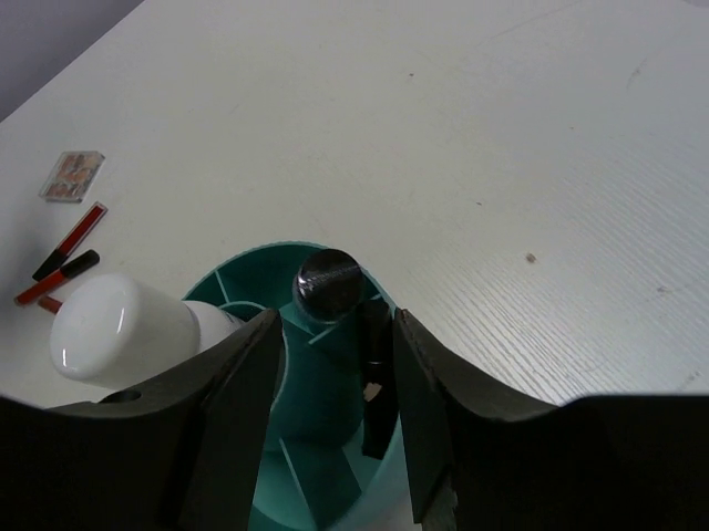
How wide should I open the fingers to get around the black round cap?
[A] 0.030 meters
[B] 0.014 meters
A
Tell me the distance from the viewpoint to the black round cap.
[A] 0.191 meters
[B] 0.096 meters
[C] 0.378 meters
A
